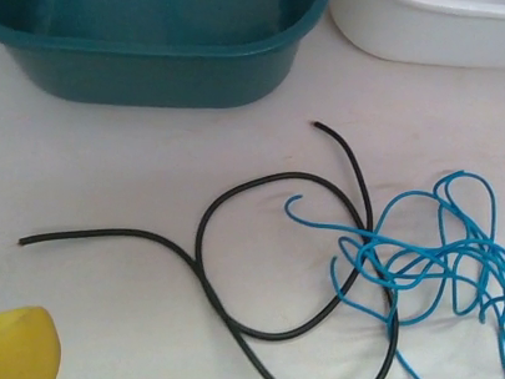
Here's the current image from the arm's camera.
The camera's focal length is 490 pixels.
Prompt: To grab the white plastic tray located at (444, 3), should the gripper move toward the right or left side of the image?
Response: Right.

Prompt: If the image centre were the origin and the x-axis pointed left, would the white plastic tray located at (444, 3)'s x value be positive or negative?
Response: Negative.

